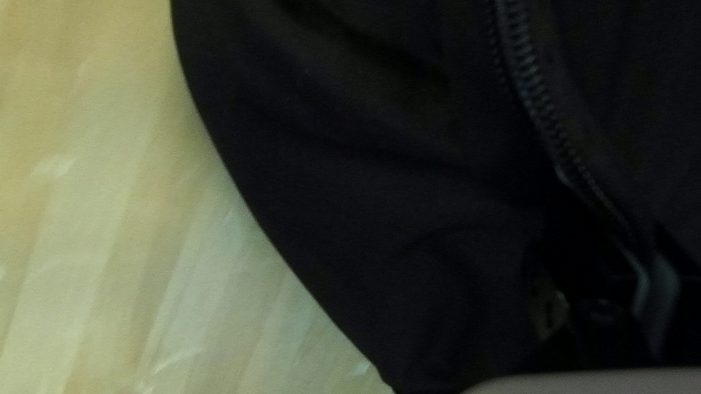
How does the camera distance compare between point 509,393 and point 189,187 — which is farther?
point 189,187

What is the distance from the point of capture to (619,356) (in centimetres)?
10.8

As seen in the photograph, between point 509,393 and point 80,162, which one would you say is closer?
point 509,393

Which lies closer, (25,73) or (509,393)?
(509,393)

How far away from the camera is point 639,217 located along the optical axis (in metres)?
0.139

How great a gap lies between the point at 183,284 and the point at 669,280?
20.3 centimetres

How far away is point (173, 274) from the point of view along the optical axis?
0.269 m

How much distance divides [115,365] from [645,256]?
0.224 meters

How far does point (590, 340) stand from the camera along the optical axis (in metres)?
0.113

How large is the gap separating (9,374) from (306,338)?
0.141 metres

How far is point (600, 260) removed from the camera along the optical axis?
0.139m

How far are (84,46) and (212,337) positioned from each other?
14.5cm

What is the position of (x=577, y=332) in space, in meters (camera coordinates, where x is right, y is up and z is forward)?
(0.042, -0.025, 0.115)

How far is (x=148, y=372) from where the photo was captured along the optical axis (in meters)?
0.283

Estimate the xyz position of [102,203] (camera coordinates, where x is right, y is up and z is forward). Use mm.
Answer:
(-95, -3, 240)

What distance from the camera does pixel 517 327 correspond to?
0.192 meters

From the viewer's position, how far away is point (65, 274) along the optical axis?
24.3cm
